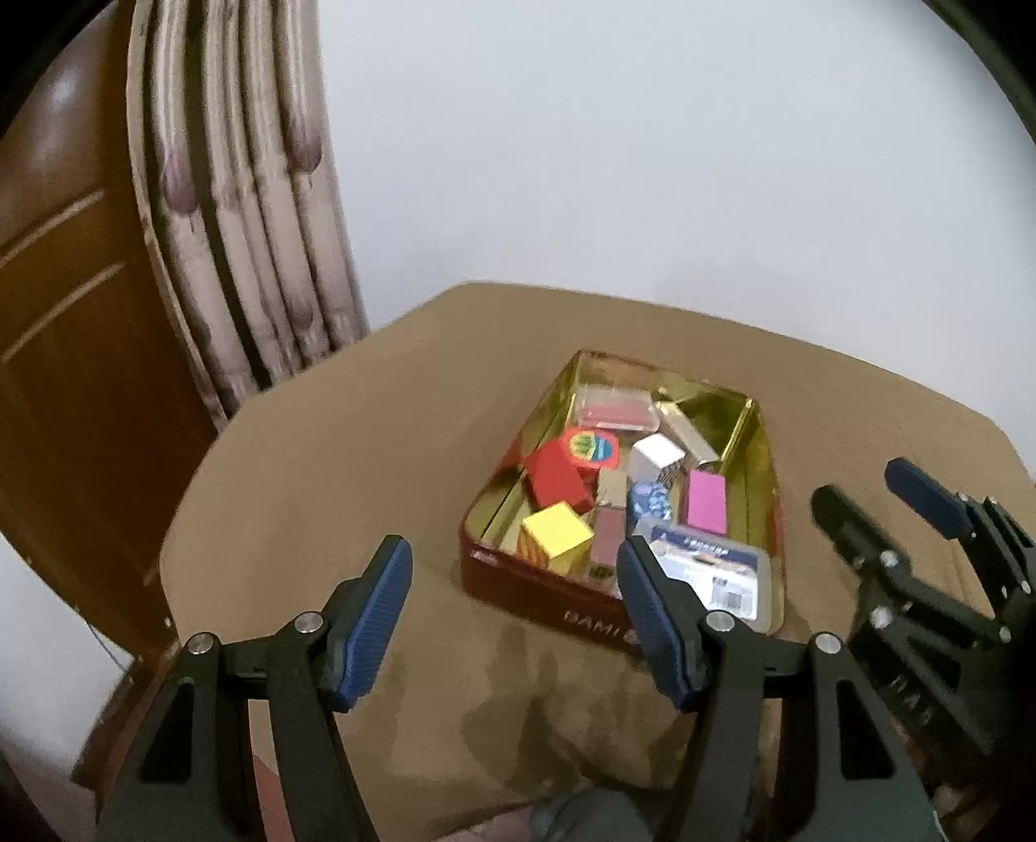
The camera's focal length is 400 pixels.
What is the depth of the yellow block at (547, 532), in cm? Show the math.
True span ≈ 4.1 cm
Edges: (521, 522), (589, 549)
Span in the image = sqrt((589 - 521)^2 + (549 - 522)^2) = 73 px
Distance from the camera = focal length * true span / span in the image = 400 * 4.1 / 73 = 22.5 cm
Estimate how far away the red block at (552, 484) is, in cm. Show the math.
True span ≈ 3.4 cm
Edges: (533, 495), (577, 471)
Span in the image = sqrt((577 - 533)^2 + (495 - 471)^2) = 50 px
Distance from the camera = focal length * true span / span in the image = 400 * 3.4 / 50 = 27.2 cm
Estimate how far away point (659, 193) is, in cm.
51.8
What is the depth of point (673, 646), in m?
0.068
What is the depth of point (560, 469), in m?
0.271
